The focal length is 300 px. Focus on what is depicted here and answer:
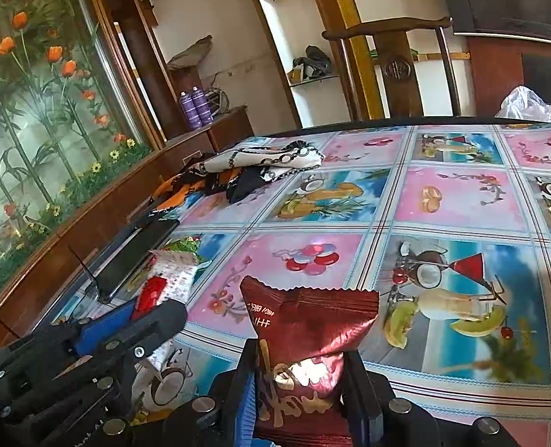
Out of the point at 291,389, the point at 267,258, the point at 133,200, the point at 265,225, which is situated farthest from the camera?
the point at 133,200

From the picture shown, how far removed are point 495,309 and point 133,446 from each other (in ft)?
0.665

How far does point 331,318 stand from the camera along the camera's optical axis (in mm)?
94

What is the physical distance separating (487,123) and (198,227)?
50.4 centimetres

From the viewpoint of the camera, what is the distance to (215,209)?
1.388 feet

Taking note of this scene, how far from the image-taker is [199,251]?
0.336m

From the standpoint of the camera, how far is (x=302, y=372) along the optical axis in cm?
8.7

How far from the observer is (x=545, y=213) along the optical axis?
7.82 inches

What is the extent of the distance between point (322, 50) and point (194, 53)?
0.693 meters

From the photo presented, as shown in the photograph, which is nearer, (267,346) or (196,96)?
(267,346)

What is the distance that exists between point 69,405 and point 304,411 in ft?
0.282

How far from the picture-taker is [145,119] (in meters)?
1.292

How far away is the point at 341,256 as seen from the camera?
0.804 ft

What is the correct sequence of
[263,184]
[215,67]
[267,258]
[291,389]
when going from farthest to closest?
[215,67]
[263,184]
[267,258]
[291,389]

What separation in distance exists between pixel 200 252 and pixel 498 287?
0.961 feet

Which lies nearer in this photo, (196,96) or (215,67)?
(196,96)

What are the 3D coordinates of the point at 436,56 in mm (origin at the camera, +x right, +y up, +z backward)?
(743, 848, -1147)

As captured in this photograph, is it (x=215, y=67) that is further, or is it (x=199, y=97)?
(x=215, y=67)

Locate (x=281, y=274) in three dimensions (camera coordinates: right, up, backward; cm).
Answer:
(0.5, -4.3, -25.3)

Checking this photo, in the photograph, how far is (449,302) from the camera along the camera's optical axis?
169 millimetres

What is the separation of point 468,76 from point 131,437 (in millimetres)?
1638

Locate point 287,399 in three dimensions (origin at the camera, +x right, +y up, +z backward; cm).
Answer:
(0.3, -5.8, -8.7)

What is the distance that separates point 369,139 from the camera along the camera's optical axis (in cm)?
47.0
